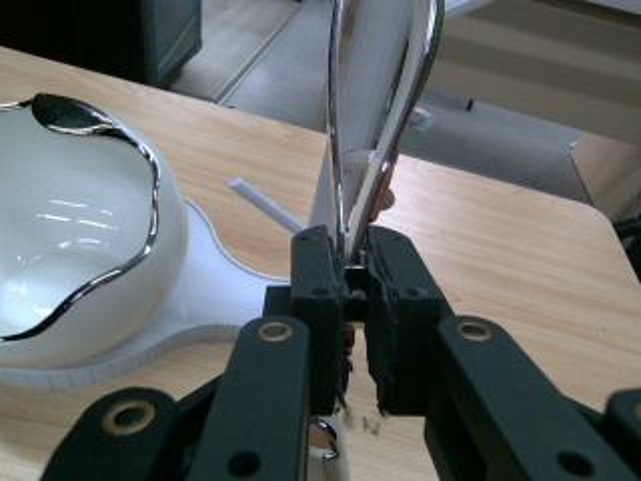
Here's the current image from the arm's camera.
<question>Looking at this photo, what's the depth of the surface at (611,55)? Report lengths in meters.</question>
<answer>1.288 meters.</answer>
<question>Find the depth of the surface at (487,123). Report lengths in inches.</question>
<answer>83.3 inches.</answer>
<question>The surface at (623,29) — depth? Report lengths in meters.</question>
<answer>1.237 meters.</answer>
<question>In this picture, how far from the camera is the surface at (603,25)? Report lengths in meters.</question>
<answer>1.238 meters.</answer>
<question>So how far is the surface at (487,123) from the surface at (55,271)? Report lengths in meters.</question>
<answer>2.175 meters.</answer>
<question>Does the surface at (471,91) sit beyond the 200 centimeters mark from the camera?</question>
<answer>No.</answer>
